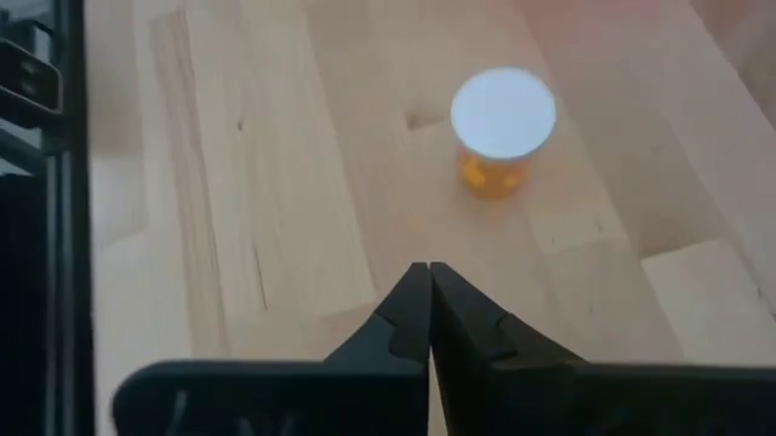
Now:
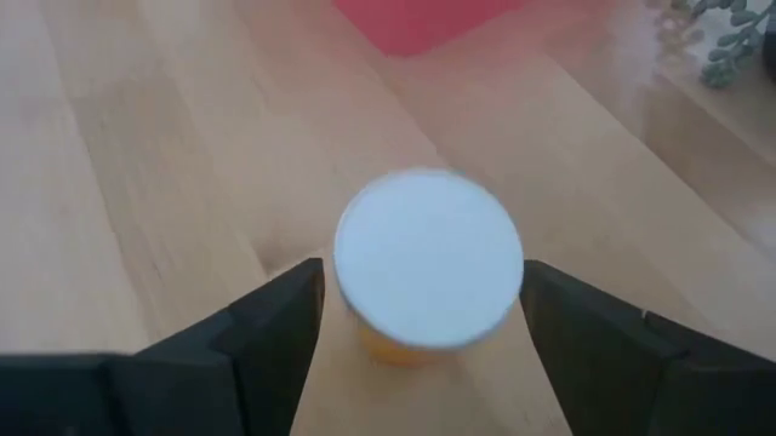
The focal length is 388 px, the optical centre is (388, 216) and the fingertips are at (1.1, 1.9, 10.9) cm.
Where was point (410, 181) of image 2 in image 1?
[500, 76]
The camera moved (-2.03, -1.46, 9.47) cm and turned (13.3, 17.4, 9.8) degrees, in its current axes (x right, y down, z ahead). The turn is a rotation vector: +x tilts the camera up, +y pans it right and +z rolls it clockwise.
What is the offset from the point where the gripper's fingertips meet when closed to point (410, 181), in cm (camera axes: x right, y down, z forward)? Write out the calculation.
In image 1: (500, 76)
Lens distortion: small
With the camera's turn undone = (500, 76) rotated by (-13.3, -17.4, -9.8) degrees = (361, 169)
Disparity in x = 361 - 410 = -49 px
Pixels from centre = 361 - 388 = -27 px
Depth = (focal length * move right - pixels from centre * move ahead) / disparity = (388 * (-2.03) - (-27) * 9.47) / (-49) = (-787.64 - (-255.69)) / (-49) = -531.95 / (-49) = 10.9 cm
Right of the camera = (x - centre x) * depth / focal length = (410 - 388) * 10.9 / 388 = 0.6 cm
Down from the camera = (y - centre y) * depth / focal length = (181 - 216) * 10.9 / 388 = -1.0 cm
From the fingertips = (right, down, depth) - fingertips = (0.6, -1.0, 10.9) - (1.1, 1.9, 10.9) = (-0.5, -2.9, 0.0) cm
Would the fingertips close on that exact spot? no
